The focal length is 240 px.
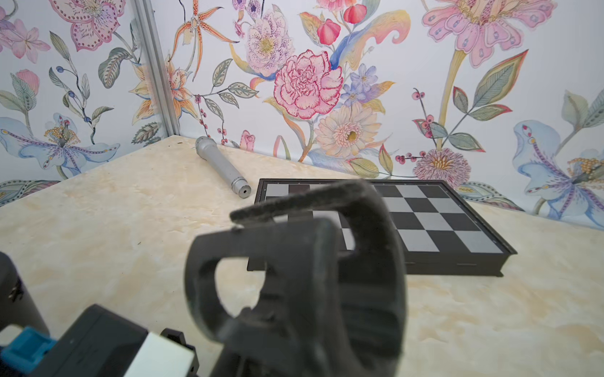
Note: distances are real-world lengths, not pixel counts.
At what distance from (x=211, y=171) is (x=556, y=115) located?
600mm

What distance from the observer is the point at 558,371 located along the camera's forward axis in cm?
24.3

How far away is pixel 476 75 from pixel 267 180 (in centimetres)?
36.8

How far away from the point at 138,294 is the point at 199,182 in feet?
0.799

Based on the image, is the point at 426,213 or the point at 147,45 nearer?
the point at 426,213

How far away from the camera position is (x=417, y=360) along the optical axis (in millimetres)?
242

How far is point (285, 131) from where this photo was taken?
571 mm

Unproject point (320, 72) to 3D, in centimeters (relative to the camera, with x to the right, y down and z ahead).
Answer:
(3.4, -21.5, 48.3)

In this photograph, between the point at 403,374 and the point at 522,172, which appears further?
the point at 522,172

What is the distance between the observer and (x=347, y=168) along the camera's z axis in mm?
556

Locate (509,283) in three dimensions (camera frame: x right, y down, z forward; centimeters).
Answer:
(25.1, 10.8, 31.9)

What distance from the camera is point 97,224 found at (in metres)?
0.367

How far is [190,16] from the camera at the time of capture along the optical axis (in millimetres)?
527

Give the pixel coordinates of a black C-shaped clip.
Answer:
(300, 278)

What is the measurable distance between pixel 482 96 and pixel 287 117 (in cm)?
35.3

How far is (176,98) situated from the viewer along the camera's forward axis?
25.54 inches

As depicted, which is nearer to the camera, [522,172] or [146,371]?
[146,371]

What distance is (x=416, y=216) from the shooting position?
1.167ft
